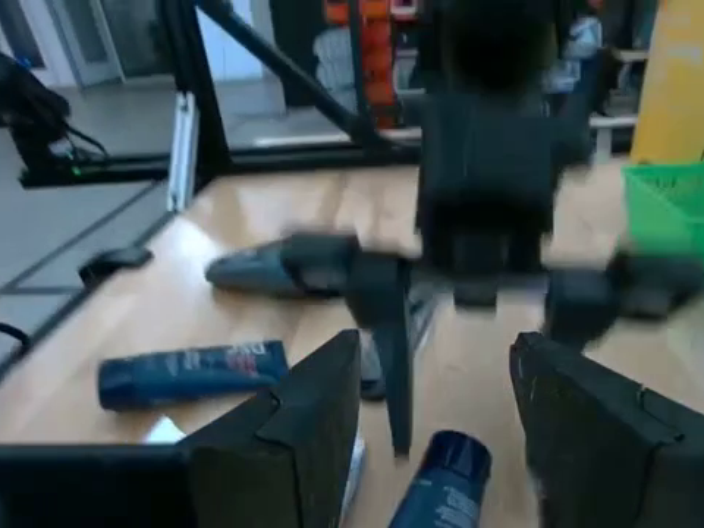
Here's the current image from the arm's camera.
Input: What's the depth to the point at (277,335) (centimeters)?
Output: 32.6
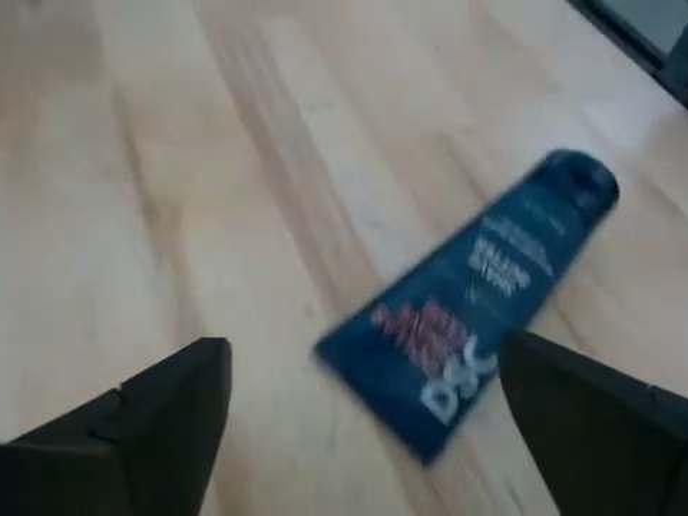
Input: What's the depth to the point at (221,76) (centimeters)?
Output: 20.7
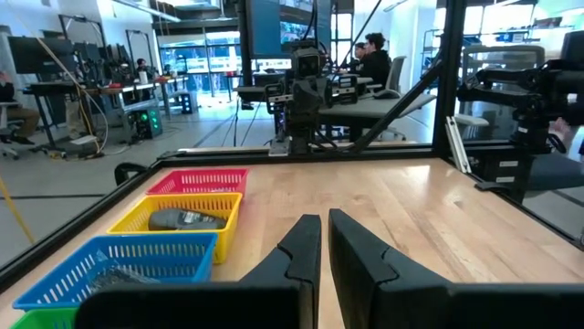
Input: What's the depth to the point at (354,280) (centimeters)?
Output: 7.4
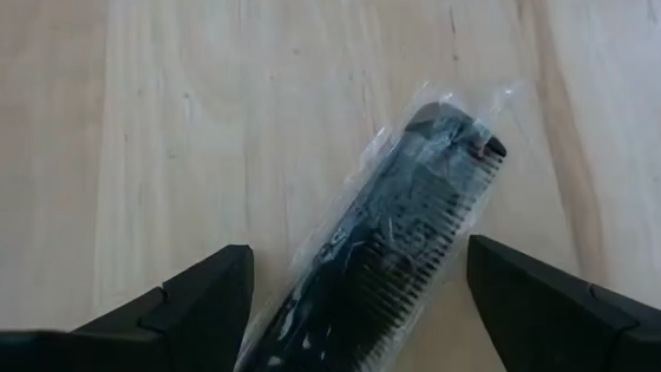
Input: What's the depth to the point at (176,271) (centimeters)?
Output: 10.5
